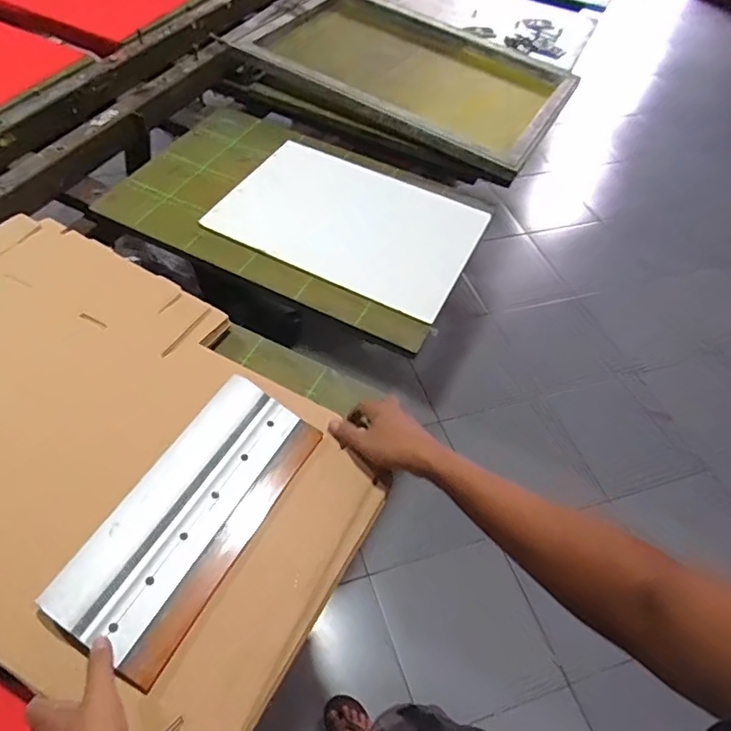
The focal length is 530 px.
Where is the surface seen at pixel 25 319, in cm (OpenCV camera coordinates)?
(-42.8, -5.7, 63.5)

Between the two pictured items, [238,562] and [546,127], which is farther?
[546,127]

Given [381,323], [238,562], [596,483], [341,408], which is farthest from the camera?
[596,483]

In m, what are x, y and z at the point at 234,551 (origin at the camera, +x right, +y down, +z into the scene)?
(-0.130, 0.184, 0.508)

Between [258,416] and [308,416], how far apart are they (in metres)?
0.063

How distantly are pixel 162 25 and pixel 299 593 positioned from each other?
1.244m

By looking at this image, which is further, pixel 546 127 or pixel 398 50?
pixel 398 50

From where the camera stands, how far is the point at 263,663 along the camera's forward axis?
471mm

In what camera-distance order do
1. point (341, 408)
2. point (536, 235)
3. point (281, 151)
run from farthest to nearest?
point (536, 235), point (281, 151), point (341, 408)

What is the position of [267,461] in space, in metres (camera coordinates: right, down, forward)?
(-0.106, 0.104, 0.560)

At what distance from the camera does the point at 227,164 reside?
971 millimetres

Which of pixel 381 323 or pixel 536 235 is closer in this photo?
pixel 381 323

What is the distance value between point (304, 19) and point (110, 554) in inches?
48.73

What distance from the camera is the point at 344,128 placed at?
1.140 m

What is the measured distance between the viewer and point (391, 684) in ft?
4.157

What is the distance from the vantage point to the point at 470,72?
1.262 m

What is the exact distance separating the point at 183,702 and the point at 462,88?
4.424ft

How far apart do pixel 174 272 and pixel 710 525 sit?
1832mm

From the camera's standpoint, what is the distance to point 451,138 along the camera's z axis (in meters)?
1.035

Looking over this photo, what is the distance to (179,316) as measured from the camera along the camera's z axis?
2.235ft

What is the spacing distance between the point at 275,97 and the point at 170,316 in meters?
0.711

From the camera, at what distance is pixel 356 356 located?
66.97 inches

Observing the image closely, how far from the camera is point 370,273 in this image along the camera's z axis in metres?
1.140
